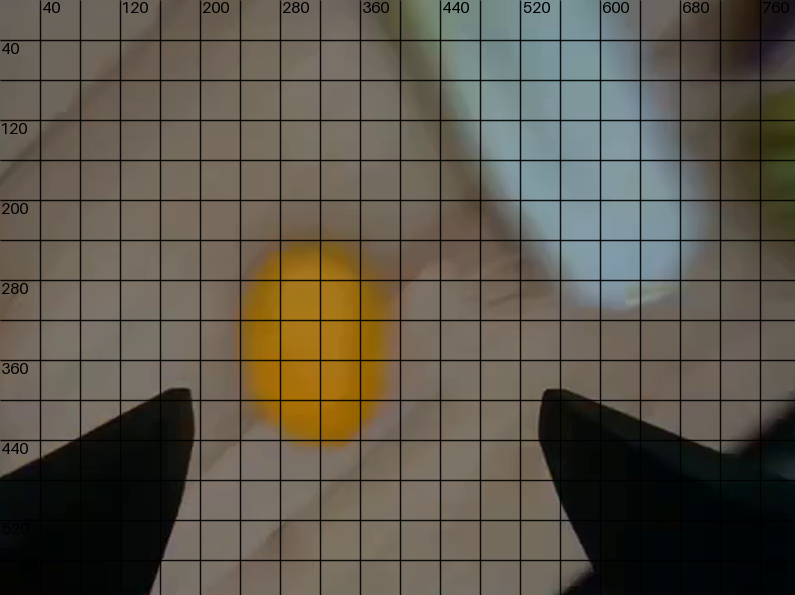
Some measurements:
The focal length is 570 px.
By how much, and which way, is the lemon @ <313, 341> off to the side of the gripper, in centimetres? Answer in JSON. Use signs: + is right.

{"right_cm": -1.3}

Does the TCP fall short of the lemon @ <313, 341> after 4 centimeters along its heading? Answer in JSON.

{"estimate": true}

